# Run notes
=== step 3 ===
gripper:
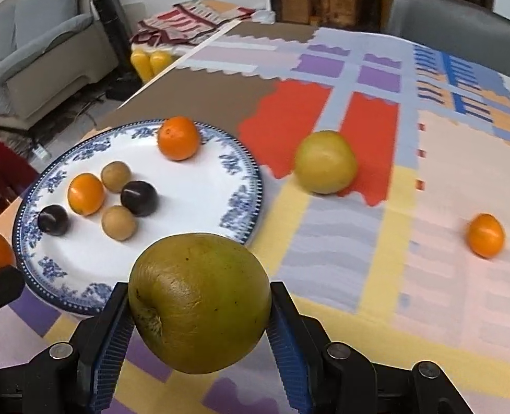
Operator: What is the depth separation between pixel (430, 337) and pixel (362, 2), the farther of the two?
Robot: 33.7 inches
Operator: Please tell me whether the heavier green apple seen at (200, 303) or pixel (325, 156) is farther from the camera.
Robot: pixel (325, 156)
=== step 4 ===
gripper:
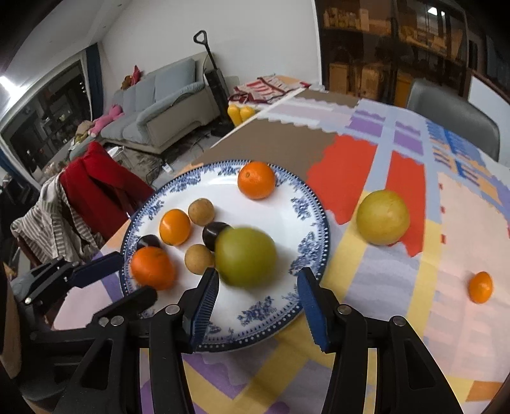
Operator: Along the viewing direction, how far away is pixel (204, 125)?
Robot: 71.9 inches
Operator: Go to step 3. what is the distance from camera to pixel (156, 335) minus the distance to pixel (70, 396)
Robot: 1.3 inches
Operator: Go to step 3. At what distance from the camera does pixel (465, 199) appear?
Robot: 9.8 inches
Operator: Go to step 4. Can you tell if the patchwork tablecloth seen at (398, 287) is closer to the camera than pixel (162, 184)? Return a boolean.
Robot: true
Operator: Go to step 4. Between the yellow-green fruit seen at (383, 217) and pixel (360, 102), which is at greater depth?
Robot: pixel (360, 102)
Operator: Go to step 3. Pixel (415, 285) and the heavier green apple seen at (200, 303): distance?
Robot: 6.9 inches
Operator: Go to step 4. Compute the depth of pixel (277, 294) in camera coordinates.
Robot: 5.5 inches
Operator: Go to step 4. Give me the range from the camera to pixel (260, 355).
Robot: 4.8 inches
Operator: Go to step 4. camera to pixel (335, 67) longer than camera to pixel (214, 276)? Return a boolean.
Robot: true
